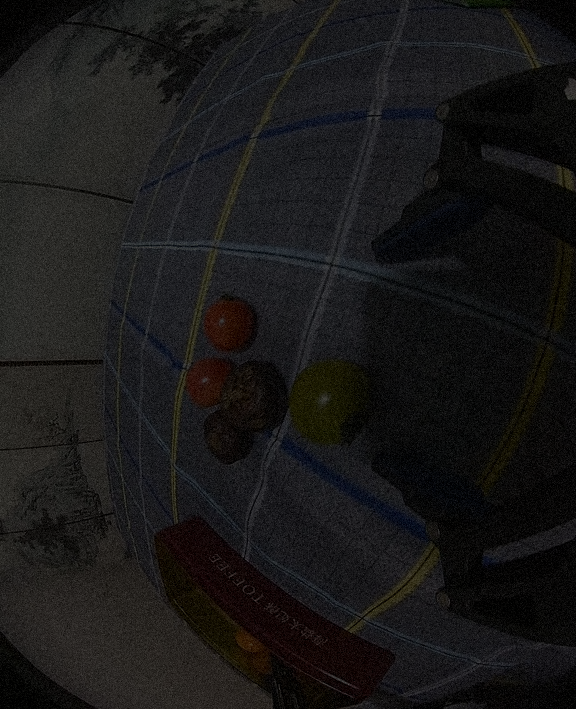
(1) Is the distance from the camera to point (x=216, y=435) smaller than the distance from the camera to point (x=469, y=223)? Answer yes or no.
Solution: No
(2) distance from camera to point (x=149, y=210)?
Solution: Roughly 0.302 metres.
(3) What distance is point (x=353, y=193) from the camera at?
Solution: Somewhere near 0.124 metres.
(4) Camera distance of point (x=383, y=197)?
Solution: About 0.114 metres.
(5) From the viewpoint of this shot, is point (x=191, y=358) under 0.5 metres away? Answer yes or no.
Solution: Yes
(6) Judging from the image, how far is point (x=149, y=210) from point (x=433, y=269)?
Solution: About 0.378 metres apart.
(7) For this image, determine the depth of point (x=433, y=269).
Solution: Around 0.103 metres.
